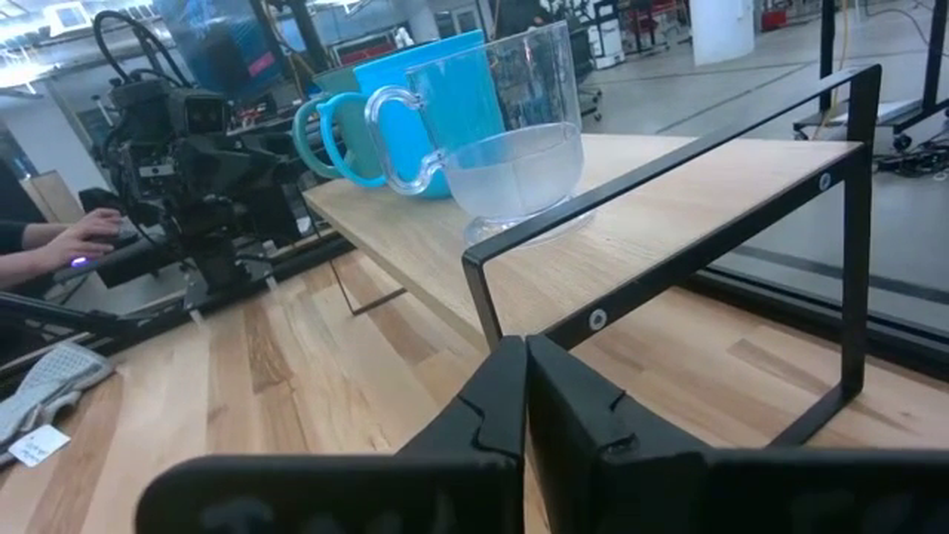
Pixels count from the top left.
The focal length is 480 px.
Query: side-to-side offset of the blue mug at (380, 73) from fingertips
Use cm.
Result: 7.2 centimetres left or so.
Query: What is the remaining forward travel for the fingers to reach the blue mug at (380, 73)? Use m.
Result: Still 0.233 metres.
